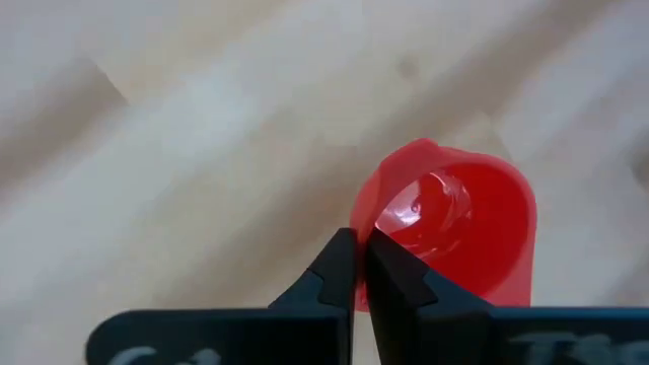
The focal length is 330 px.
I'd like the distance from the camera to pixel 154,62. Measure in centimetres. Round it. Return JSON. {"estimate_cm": 18}
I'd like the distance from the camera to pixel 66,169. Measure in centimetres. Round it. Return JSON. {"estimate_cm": 18}
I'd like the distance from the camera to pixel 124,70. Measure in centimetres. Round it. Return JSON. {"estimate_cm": 18}
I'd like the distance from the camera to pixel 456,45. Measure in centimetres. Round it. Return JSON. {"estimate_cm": 21}
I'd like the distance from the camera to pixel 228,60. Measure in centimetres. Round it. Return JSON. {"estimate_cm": 19}
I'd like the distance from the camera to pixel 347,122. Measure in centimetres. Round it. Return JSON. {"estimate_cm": 20}
